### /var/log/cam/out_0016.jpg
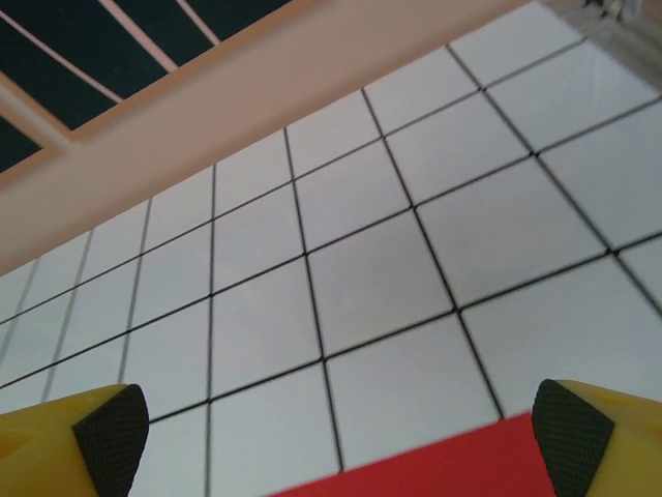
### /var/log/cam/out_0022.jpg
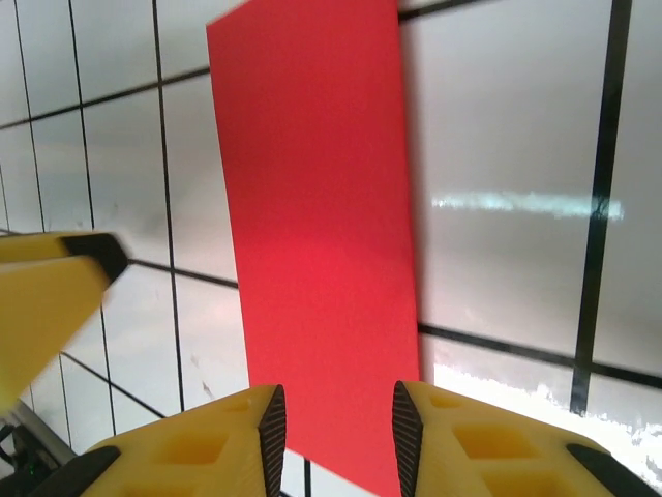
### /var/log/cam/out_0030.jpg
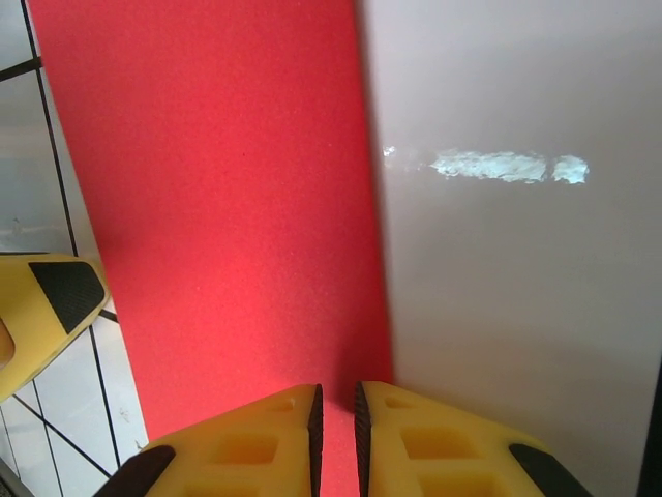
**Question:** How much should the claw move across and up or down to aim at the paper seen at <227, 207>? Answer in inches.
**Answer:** Left 1.1 inches, then up 1.4 inches

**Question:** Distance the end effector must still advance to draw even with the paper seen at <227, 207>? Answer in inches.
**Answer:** 1.2 inches

